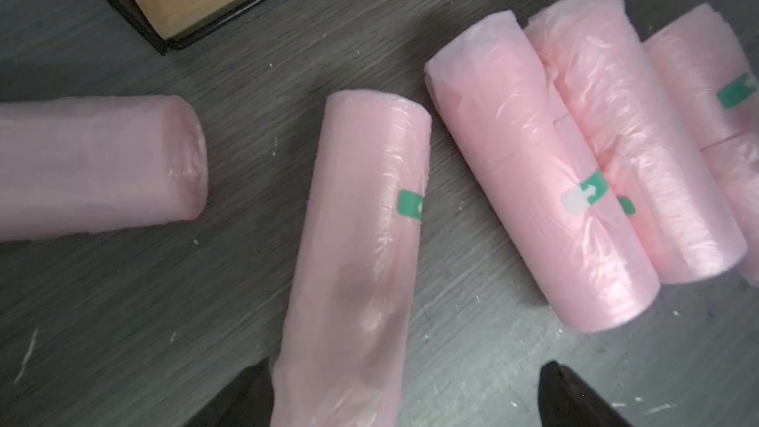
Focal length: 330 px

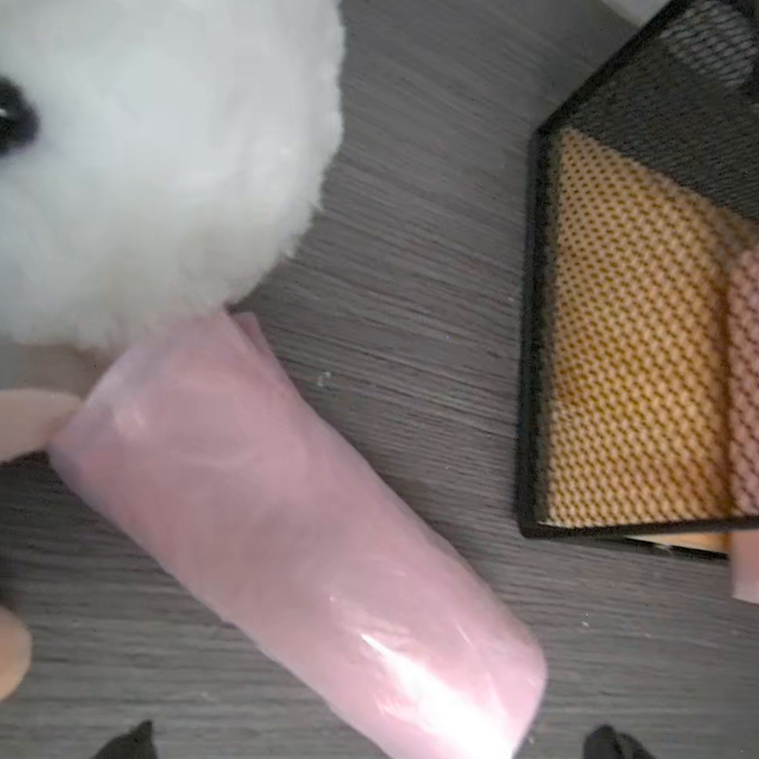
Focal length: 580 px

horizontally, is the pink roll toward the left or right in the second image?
left
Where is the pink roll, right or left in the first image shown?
right
